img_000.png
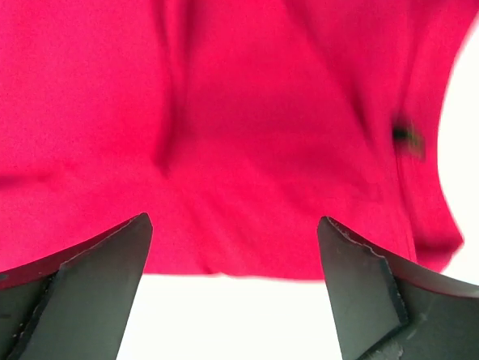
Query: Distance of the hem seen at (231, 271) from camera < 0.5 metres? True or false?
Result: true
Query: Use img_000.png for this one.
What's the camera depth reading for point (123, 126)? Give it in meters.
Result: 0.211 metres or so.
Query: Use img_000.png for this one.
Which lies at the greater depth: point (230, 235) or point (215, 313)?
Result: Point (215, 313) is farther.
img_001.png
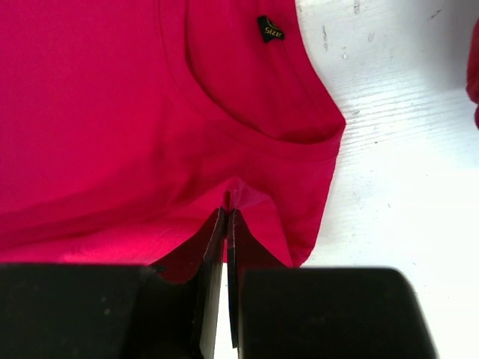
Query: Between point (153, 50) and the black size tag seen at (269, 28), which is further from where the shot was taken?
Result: It's point (153, 50).
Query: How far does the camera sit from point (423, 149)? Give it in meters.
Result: Its depth is about 0.211 metres.
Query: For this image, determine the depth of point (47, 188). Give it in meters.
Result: The camera is 0.308 metres from point (47, 188).
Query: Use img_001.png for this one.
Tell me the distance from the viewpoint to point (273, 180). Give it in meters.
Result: 0.245 metres.
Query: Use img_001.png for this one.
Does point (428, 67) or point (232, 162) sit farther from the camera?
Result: Point (232, 162) sits farther back.
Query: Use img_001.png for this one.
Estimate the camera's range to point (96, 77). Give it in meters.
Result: 0.236 metres.
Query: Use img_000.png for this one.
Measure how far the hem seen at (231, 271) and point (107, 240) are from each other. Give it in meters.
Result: Just about 0.152 metres.
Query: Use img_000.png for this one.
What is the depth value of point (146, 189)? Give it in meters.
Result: 0.228 metres, roughly.
